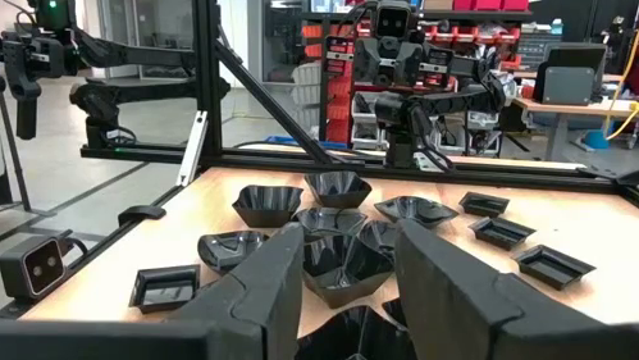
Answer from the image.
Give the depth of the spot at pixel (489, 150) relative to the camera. 2.45m
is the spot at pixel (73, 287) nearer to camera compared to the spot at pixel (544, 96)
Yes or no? yes
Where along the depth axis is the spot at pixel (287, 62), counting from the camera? 4.98m
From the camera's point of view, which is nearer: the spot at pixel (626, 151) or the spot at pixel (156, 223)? the spot at pixel (156, 223)
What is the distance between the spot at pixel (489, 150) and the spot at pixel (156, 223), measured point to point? 2.24m
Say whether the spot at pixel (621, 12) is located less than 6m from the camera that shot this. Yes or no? yes
